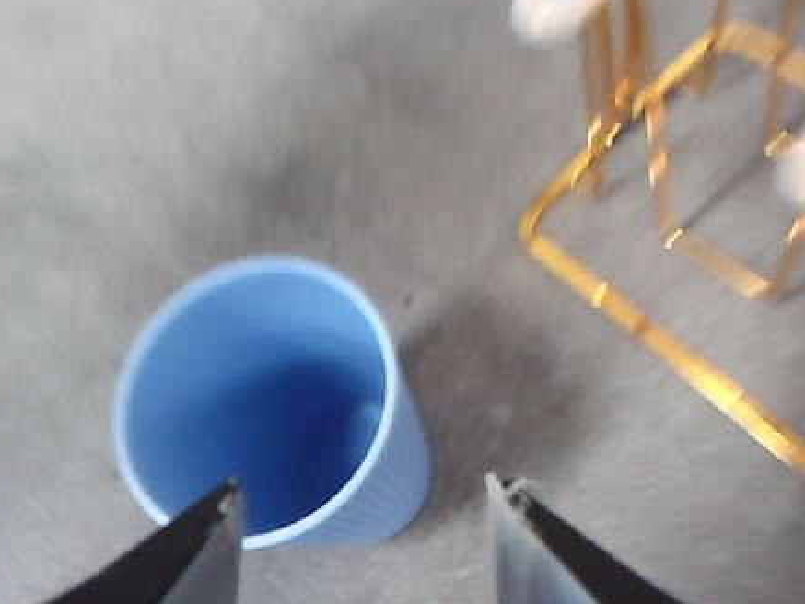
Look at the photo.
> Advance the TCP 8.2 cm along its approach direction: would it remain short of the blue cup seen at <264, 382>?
yes
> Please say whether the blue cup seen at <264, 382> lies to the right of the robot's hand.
no
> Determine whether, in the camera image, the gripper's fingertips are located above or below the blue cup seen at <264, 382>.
below
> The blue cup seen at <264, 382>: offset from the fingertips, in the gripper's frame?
left: 4.1 cm; down: 4.8 cm; forward: 15.5 cm
